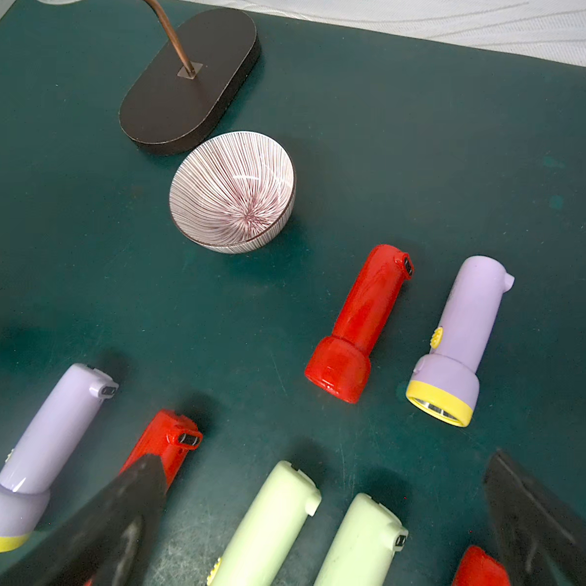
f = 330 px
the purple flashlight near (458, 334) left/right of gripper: Right
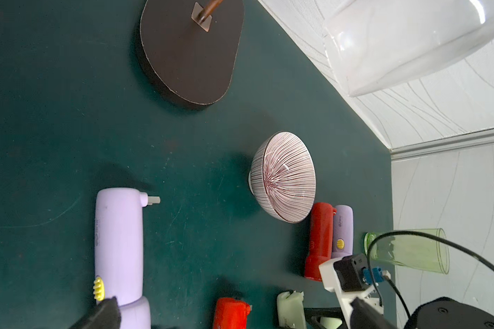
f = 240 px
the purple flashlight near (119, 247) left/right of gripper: Left
